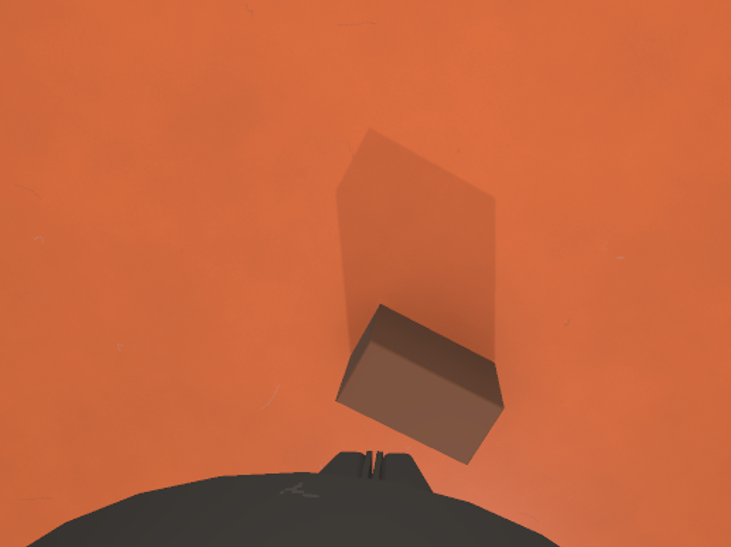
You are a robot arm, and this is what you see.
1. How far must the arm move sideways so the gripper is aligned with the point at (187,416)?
Left: 9.7 cm
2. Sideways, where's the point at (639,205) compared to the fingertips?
Right: 9.4 cm
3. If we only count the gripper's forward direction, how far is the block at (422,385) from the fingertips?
8.5 cm
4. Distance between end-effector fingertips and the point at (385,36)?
15.3 cm
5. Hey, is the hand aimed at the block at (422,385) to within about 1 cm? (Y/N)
N
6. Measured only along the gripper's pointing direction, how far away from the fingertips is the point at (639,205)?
11.9 cm
